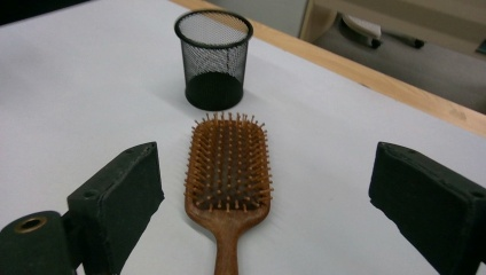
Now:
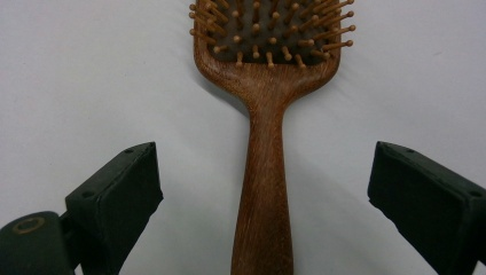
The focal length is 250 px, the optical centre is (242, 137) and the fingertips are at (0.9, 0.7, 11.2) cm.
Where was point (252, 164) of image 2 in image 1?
[217, 273]
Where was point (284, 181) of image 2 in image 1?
out of view
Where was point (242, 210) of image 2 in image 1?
out of view
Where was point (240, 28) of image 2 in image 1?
[211, 190]
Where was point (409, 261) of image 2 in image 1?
out of view
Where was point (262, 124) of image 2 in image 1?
[224, 246]
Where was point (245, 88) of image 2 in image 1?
[214, 225]
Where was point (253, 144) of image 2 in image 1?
[218, 261]
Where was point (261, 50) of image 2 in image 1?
[223, 203]
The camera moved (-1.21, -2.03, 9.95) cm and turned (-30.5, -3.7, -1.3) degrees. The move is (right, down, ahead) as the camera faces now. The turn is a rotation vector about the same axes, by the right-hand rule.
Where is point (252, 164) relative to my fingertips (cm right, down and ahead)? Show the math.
In image 1: (217, 273)
Lens distortion: small
Without the rotation = (217, 273) rotated by (30.5, 3.7, 1.3) degrees = (234, 128)
Disparity in y = 128 - 164 = -36 px
Pixels from centre = 128 - 137 = -9 px
Depth = (focal length · move down - pixels from centre · move ahead) / disparity = (250 · (-2.03) - (-9) · 9.95) / (-36) = (-507.5 - (-89.55)) / (-36) = -417.95 / (-36) = 11.6 cm
Right of the camera = (x - centre x) · depth / focal length = (252 - 242) · 11.6 / 250 = 0.5 cm
Down from the camera = (y - centre y) · depth / focal length = (164 - 137) · 11.6 / 250 = 1.3 cm
Offset = (right, down, depth) - fingertips = (0.5, 1.3, 11.6) - (0.9, 0.7, 11.2) = (-0.4, 0.6, 0.4) cm
If I closed now, would that point be between the fingertips? yes
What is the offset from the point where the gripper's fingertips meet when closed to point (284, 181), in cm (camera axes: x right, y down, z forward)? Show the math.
In image 1: out of view, so can't triangulate
Depth ≈ 12.6 cm
Right of the camera = (x - centre x) · depth / focal length = (284 - 242) · 12.6 / 250 = 2.1 cm
Down from the camera = (y - centre y) · depth / focal length = (181 - 137) · 12.6 / 250 = 2.2 cm
Offset = (right, down, depth) - fingertips = (2.1, 2.2, 12.6) - (0.9, 0.7, 11.2) = (1.2, 1.5, 1.4) cm
If I closed now, would that point be between the fingertips? no
